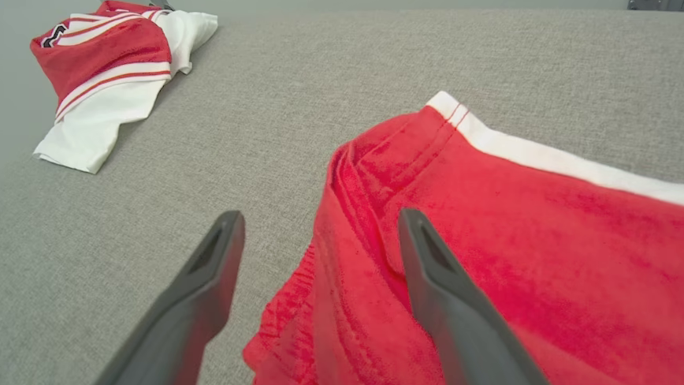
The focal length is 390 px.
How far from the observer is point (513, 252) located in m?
0.163

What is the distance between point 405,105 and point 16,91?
767mm

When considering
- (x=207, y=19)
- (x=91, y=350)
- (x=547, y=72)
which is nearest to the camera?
(x=91, y=350)

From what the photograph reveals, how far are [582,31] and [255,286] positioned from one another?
25.3cm

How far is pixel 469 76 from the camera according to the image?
0.826ft

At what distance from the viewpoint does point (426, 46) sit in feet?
0.932

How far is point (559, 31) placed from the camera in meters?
0.261

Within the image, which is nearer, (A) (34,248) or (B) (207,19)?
(A) (34,248)

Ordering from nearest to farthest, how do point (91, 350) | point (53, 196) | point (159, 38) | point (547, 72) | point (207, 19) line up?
point (91, 350) < point (547, 72) < point (53, 196) < point (159, 38) < point (207, 19)

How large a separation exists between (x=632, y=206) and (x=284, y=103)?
211 mm

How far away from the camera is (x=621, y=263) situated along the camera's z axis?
0.503 feet

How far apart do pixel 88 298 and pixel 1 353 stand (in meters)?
0.069

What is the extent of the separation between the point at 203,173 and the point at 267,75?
108mm

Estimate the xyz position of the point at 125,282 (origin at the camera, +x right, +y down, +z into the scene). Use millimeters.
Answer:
(-128, 54, 219)

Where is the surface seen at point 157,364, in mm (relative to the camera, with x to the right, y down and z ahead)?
(-31, 29, 62)

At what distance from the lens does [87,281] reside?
22.9 centimetres

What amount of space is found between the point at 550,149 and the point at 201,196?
199 millimetres

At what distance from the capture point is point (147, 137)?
30.6 centimetres

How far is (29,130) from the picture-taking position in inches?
26.62

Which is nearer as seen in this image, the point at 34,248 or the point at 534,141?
the point at 534,141

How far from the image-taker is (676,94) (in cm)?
20.3

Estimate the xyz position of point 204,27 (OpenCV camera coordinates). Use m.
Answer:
(-0.143, -0.172, 0.391)

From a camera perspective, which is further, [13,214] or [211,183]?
[13,214]
